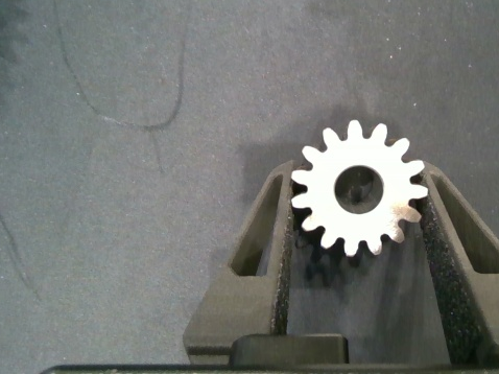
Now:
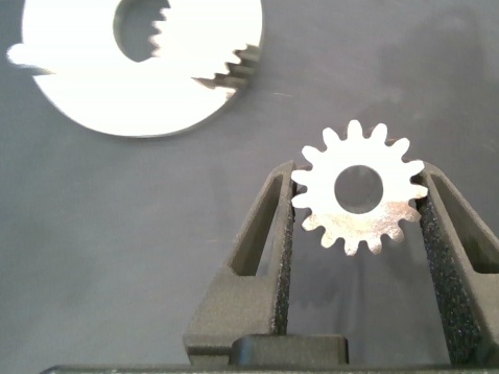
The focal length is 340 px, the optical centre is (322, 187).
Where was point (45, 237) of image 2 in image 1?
out of view
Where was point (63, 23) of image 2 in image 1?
out of view
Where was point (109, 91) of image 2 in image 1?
out of view
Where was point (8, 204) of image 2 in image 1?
out of view
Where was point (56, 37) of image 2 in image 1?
out of view
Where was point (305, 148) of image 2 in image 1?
moved
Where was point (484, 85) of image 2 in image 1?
out of view
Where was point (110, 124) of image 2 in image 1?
out of view
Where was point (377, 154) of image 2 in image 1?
moved
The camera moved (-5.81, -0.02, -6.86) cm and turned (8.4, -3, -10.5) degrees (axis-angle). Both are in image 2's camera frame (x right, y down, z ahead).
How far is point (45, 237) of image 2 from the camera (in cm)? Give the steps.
Match in image 1: out of view, so can't triangulate
Depth ≈ 21.0 cm
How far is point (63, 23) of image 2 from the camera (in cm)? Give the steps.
Match in image 1: out of view, so can't triangulate
Depth ≈ 20.2 cm
